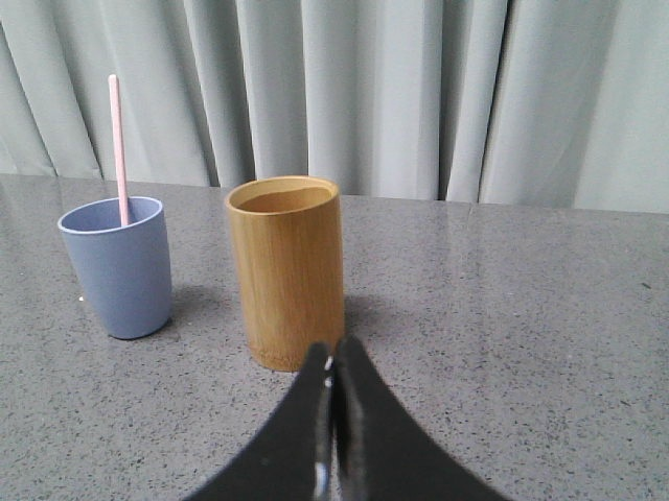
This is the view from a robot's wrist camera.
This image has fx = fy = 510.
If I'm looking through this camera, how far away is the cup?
0.392 m

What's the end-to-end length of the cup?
0.120 m

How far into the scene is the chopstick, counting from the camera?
0.441 m

